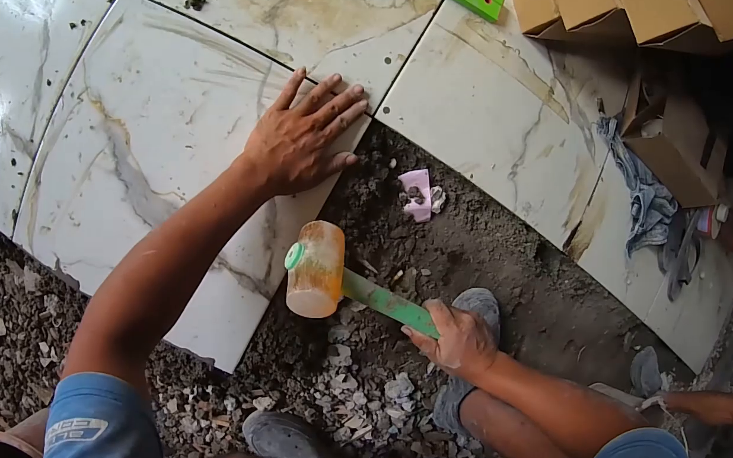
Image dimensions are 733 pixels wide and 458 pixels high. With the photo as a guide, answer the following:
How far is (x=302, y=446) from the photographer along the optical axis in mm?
511

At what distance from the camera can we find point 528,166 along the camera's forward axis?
51.3 cm

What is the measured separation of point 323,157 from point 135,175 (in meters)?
0.24

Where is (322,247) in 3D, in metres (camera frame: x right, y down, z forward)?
(-0.043, 0.018, 0.355)

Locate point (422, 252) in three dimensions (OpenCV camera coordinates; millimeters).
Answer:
(85, 36, 556)

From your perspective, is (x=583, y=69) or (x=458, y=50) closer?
(x=458, y=50)

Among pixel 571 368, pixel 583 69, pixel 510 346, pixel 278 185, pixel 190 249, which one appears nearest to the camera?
pixel 190 249

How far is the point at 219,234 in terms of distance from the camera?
0.34m

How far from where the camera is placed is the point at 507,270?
58.1cm

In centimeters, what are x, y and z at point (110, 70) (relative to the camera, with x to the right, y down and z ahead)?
(-32.8, -20.5, 35.2)

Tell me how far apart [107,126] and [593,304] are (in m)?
0.91

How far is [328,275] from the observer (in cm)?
34.0

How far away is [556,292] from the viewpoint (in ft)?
2.06

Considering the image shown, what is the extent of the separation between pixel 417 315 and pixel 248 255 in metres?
0.22

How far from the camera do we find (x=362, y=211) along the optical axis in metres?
0.48

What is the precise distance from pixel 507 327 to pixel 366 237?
329 millimetres

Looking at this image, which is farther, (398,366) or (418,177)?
(398,366)

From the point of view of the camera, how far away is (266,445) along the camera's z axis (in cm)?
49.9

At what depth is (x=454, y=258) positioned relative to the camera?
559 mm

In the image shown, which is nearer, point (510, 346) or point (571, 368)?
point (510, 346)

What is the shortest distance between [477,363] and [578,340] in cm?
44.6

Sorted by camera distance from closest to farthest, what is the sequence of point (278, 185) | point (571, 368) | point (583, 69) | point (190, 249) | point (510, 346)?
point (190, 249) → point (278, 185) → point (583, 69) → point (510, 346) → point (571, 368)

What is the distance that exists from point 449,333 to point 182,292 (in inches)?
11.77
